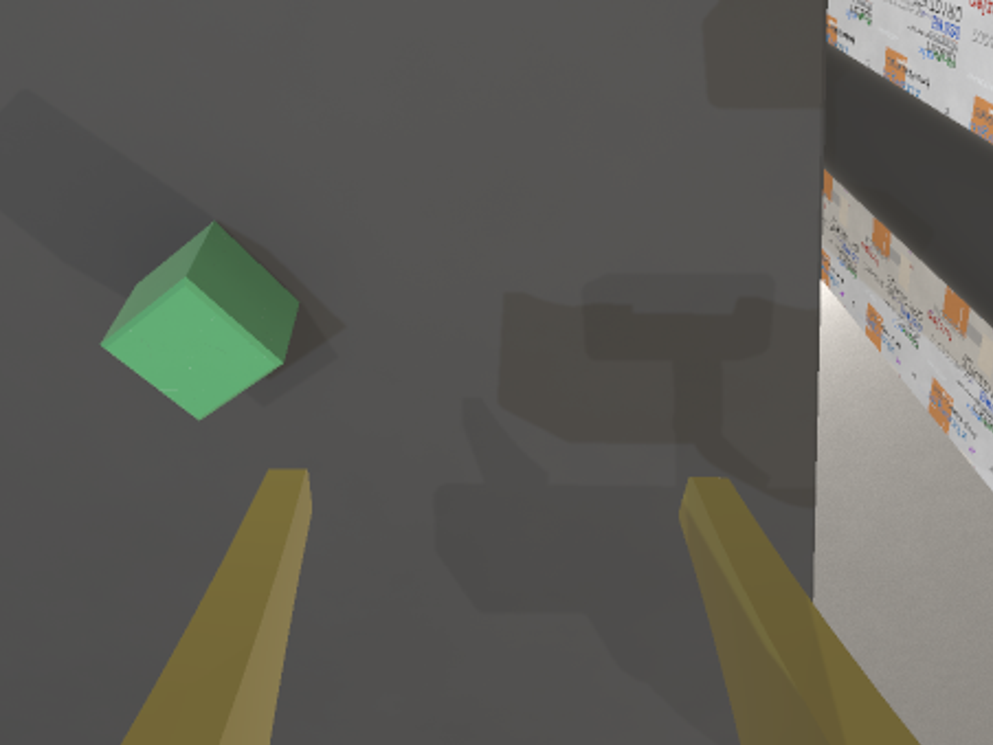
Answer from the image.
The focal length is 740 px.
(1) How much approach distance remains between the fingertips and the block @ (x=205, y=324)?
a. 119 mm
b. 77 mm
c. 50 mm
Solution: b.
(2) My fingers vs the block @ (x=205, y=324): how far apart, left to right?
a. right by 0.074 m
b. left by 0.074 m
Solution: b.
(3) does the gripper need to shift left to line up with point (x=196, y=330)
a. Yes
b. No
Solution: a.
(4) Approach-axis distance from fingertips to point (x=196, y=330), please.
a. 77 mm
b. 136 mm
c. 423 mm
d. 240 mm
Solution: a.
